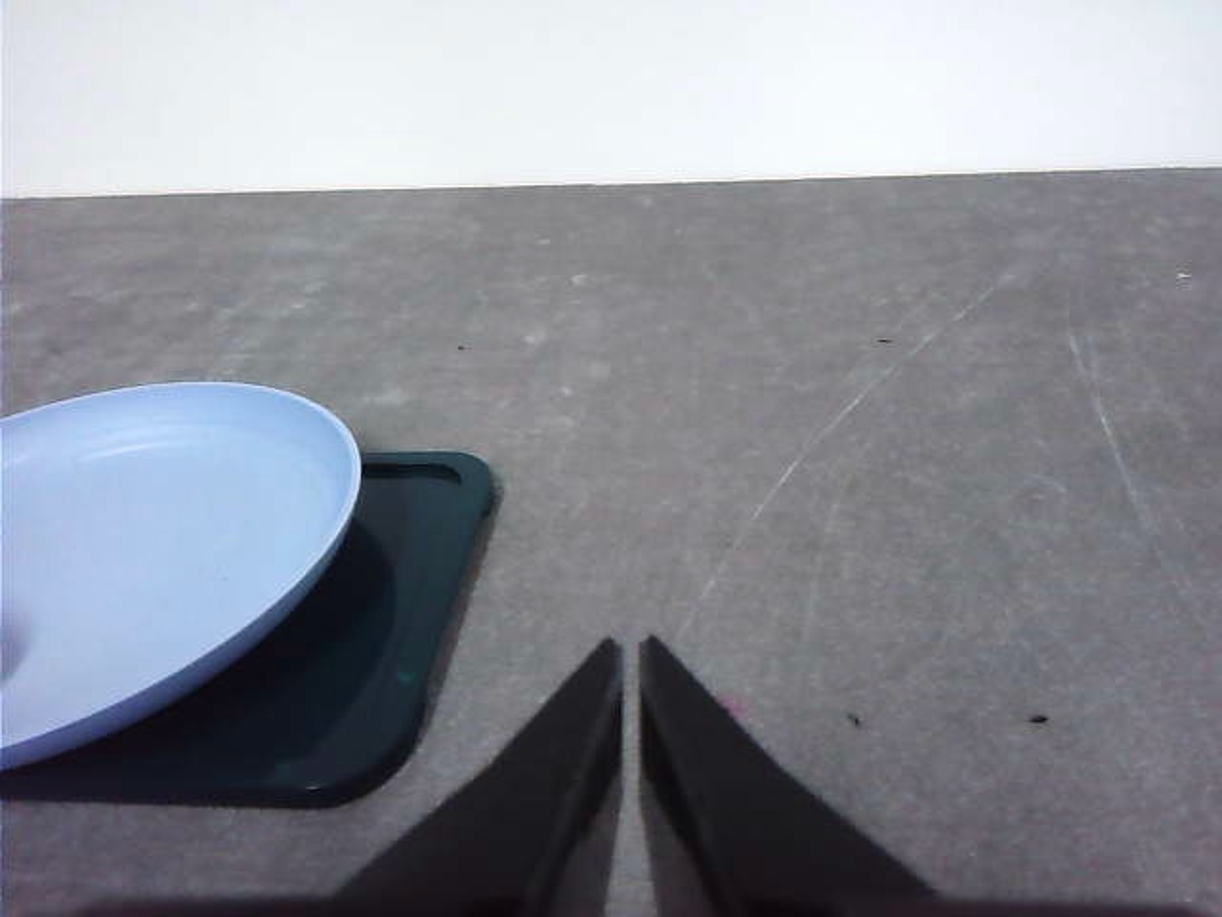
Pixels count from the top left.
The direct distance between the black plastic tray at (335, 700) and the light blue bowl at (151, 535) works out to 4.6 inches.
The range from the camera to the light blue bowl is 12.9 inches.
